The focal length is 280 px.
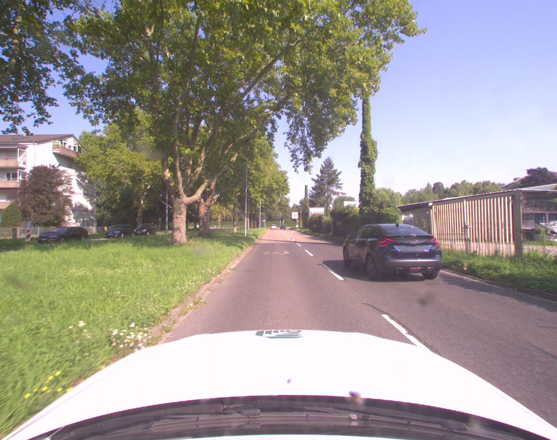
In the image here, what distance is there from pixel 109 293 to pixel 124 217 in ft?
223

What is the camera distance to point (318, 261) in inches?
455

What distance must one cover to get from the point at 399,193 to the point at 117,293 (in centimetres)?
7569

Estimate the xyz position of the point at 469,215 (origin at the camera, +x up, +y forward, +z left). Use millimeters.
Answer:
(168, 9851, -6592)

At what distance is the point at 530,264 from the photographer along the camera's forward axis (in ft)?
23.5

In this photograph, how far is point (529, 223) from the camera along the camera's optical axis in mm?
15297

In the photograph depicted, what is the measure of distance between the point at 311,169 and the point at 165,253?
1600 centimetres

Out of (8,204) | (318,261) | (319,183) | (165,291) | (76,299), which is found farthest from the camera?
(319,183)

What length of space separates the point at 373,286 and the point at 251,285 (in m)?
3.00

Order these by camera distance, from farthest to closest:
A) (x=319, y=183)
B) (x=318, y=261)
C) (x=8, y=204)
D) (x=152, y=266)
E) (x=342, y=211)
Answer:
(x=319, y=183) → (x=8, y=204) → (x=342, y=211) → (x=318, y=261) → (x=152, y=266)

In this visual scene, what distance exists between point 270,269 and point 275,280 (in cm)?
207

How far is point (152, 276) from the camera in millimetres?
6029

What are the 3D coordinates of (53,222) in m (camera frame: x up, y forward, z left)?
(-0.35, 34.45, 27.58)

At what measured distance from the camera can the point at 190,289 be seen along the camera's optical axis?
5.78 meters

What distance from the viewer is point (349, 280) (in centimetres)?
747

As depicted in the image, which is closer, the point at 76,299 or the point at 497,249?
the point at 76,299

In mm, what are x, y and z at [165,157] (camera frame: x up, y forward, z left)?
(2957, 13468, 5398)

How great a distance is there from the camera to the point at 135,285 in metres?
5.17

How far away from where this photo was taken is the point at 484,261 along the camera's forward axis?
7.92 m

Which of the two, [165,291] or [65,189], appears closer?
[165,291]

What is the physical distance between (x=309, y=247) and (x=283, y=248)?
1.73 metres

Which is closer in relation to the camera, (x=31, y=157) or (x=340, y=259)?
(x=340, y=259)

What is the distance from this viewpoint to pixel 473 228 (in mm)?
9651
